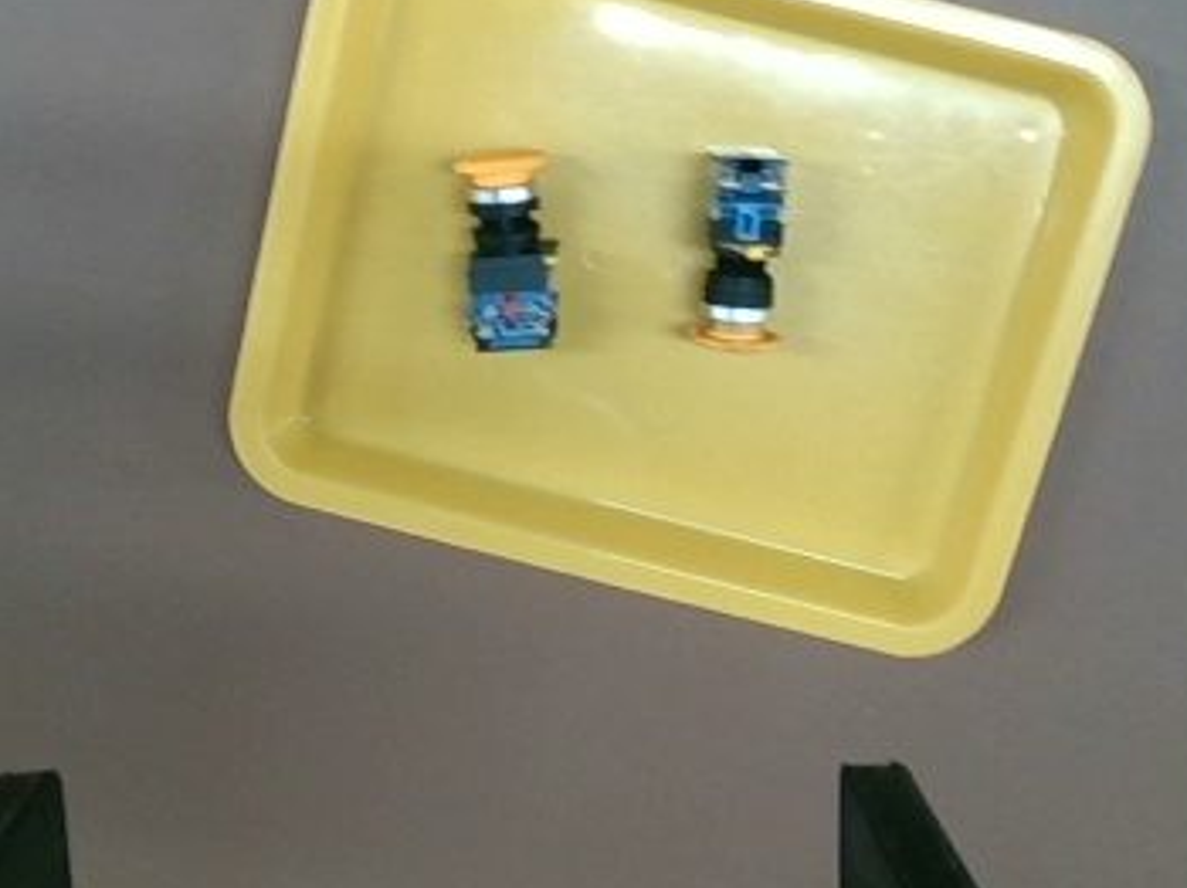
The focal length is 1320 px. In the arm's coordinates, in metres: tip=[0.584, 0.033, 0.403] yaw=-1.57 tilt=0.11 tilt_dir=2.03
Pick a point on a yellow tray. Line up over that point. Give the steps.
Yellow tray: pixel (910, 442)
Where the gripper would land: (598, 293)
Offset right in the picture ~ 0.134 m
Offset up in the picture ~ -0.065 m
Picture right, in the arm's axes = (cos(yaw), sin(yaw)) = (cos(-1.57), sin(-1.57)) = (0.001, -1.000)
Picture up, in the arm's axes = (-sin(yaw), cos(yaw)) = (1.000, 0.001)
Move = offset right * picture right + offset up * picture up = 0.134 * (0.001, -1.000) + (-0.065) * (1.000, 0.001) = (-0.065, -0.134) m
Goal = tip + move = (0.584, 0.033) + (-0.065, -0.134) = (0.519, -0.101) m
Length of the move = sqrt((-0.065)**2 + (-0.134)**2) = 0.149 m
Lined up to begin with (within 0.02 m)? 0.149 >= 0.02, so no
